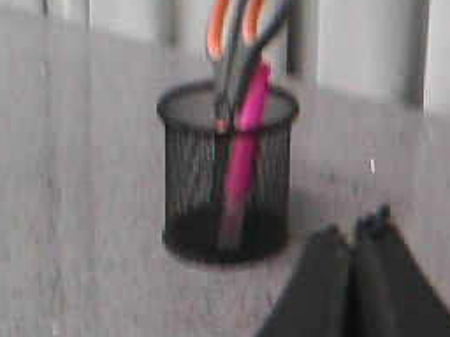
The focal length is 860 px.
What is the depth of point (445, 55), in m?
0.796
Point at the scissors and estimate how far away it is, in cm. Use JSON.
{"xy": [239, 32], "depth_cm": 55.4}
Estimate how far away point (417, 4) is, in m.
0.829
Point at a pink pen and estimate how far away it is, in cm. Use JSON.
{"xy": [245, 153], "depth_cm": 51.4}
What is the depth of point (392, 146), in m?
0.721
